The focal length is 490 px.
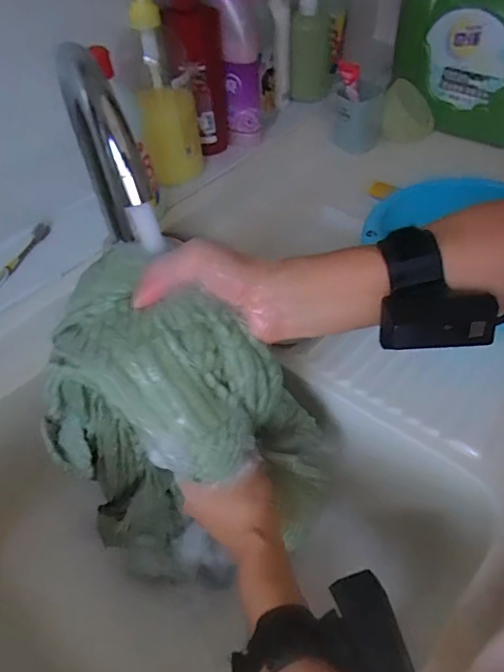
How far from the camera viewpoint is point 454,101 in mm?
801

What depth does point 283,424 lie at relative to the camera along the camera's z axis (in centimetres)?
47.0

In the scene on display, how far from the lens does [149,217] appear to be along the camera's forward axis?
0.325 metres

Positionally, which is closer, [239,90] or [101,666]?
[101,666]

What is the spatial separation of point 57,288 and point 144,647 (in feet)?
1.384

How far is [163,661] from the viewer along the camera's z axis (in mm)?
551

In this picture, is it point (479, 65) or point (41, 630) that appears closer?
point (41, 630)

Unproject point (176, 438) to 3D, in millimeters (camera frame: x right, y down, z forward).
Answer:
(-49, 66, 318)

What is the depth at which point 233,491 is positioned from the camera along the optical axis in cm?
37.7

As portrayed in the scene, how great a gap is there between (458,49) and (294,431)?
0.677 m

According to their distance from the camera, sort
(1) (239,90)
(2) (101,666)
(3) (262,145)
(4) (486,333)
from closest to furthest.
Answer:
1. (4) (486,333)
2. (2) (101,666)
3. (1) (239,90)
4. (3) (262,145)

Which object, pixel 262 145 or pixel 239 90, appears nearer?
pixel 239 90

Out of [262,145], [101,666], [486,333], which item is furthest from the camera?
[262,145]

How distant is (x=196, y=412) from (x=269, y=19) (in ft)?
2.045

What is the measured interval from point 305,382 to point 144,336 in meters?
0.288

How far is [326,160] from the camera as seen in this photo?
0.833 meters

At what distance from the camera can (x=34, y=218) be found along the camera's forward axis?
2.112 feet

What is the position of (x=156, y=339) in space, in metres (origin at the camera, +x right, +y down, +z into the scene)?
(-0.060, 0.003, 0.309)

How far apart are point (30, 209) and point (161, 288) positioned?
421mm

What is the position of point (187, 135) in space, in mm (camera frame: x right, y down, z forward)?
(-88, -274, 669)

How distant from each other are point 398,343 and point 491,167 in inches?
29.79

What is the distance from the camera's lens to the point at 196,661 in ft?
1.816

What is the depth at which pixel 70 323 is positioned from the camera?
1.078 feet
